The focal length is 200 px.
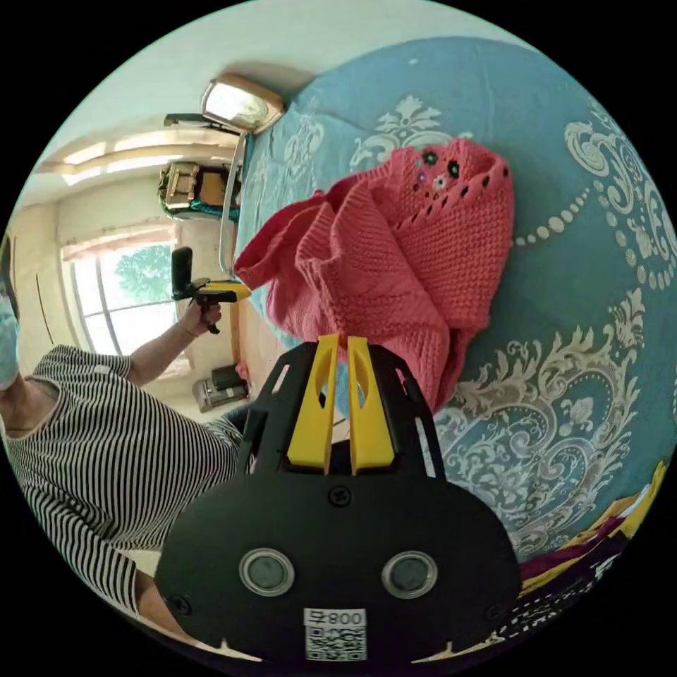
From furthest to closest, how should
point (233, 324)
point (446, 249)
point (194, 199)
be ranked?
1. point (233, 324)
2. point (194, 199)
3. point (446, 249)

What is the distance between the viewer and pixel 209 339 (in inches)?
119.29

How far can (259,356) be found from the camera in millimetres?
2641

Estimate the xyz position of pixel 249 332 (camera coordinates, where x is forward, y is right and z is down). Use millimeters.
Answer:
(2855, -1412, -173)

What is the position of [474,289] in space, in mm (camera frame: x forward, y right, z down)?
(157, 127, -51)

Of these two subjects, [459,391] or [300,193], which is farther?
[300,193]

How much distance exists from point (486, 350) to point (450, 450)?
15.0 cm

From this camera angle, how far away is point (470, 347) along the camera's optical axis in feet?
0.645

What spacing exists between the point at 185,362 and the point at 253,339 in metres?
1.732

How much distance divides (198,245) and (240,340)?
1812mm

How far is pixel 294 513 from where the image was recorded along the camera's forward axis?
0.130 ft

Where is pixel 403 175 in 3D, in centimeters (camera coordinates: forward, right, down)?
(19.1, 8.1, -21.6)

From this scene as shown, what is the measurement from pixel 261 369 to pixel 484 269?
2843mm

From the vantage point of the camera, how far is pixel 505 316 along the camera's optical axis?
16.1cm

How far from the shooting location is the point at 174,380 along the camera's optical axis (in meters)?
2.936

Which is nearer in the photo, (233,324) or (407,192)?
(407,192)

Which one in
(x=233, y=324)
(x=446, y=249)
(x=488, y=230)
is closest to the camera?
(x=488, y=230)

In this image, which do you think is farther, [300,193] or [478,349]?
[300,193]

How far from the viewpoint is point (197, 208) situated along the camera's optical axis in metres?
1.418

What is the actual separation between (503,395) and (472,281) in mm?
131

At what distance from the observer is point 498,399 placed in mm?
175

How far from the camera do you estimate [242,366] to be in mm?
3236

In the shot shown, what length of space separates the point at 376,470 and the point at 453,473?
0.267 metres
